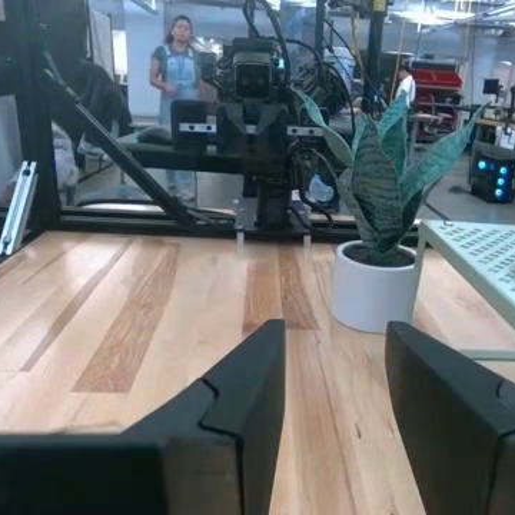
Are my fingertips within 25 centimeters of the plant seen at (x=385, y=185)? no
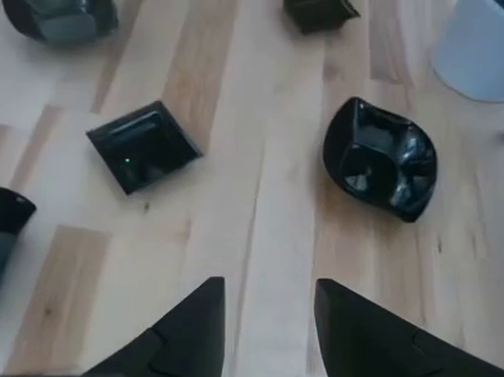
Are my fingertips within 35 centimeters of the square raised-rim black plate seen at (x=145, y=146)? yes
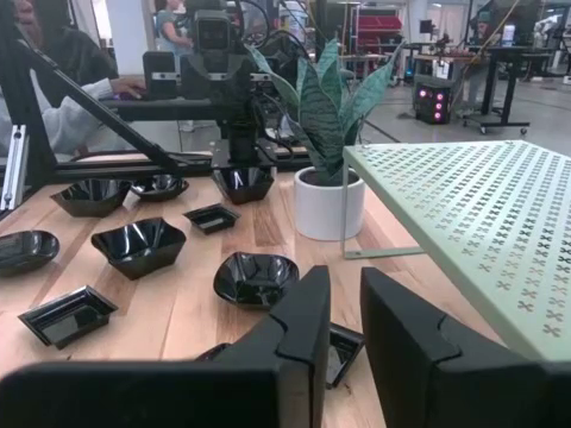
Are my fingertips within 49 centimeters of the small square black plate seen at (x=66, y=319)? yes
